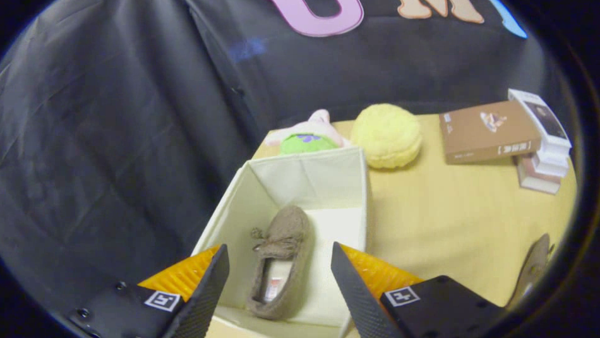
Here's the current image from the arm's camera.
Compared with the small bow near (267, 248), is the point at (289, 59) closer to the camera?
no
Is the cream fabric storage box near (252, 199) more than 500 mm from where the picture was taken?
no
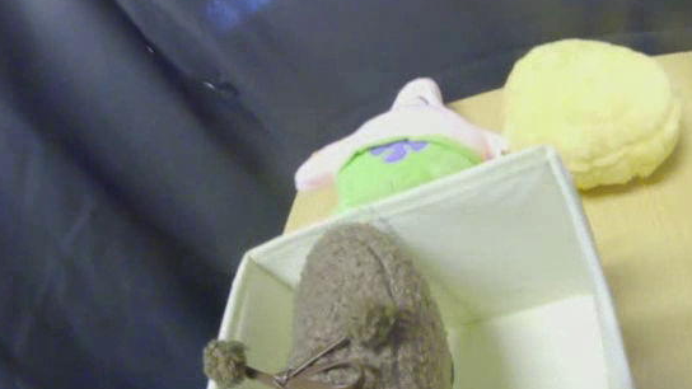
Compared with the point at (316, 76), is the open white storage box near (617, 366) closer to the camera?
yes
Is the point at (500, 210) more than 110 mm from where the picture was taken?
yes
